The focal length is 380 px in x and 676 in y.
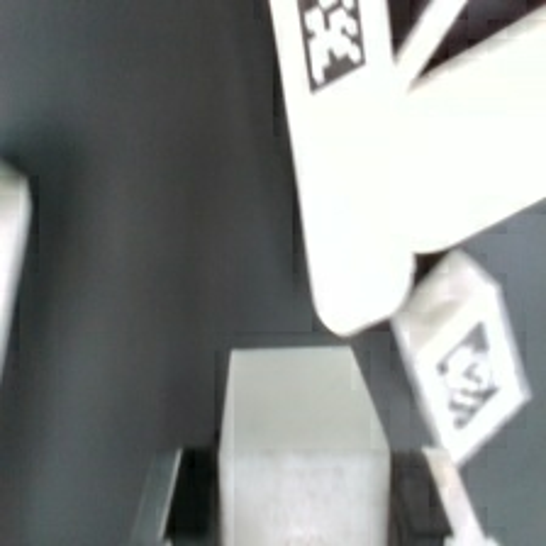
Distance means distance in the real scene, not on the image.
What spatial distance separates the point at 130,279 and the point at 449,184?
0.418ft

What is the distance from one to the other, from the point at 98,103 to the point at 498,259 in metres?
0.169

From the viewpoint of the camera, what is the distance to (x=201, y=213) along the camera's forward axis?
0.159 m

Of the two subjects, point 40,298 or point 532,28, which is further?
point 40,298

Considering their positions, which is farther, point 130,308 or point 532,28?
point 130,308

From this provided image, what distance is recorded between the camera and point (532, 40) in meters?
0.129

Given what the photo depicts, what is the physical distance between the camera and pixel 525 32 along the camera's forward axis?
5.13 inches

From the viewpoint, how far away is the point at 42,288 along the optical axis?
16.2 centimetres

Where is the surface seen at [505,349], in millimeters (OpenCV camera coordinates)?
(84, 17, 141)

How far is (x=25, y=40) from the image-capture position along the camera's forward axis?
0.147m

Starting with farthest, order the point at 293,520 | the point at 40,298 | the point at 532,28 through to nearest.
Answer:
the point at 40,298 > the point at 532,28 > the point at 293,520

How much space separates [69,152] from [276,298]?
0.294 ft

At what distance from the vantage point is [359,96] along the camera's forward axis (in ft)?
0.437

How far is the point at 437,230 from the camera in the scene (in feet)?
0.462

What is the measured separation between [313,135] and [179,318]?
7.4 cm

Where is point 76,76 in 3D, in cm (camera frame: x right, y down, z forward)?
(-7.7, -4.2, 15.0)

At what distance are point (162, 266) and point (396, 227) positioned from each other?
9.4 cm

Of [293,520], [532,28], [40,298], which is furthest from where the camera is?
[40,298]

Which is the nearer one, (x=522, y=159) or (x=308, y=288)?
(x=522, y=159)

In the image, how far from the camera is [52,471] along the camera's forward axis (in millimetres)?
176

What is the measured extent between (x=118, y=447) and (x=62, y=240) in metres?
0.057

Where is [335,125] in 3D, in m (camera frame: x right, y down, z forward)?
(0.020, -0.028, 0.134)

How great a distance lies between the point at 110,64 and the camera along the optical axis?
14.9cm
